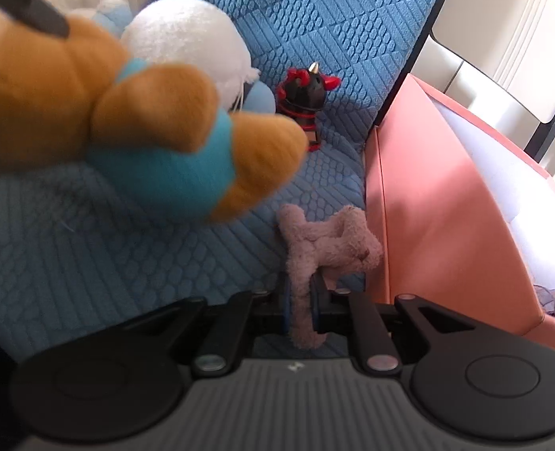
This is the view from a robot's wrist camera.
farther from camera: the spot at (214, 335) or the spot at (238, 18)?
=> the spot at (238, 18)
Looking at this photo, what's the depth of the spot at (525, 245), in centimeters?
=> approx. 34.7 cm
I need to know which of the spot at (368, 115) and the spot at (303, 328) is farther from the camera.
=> the spot at (368, 115)
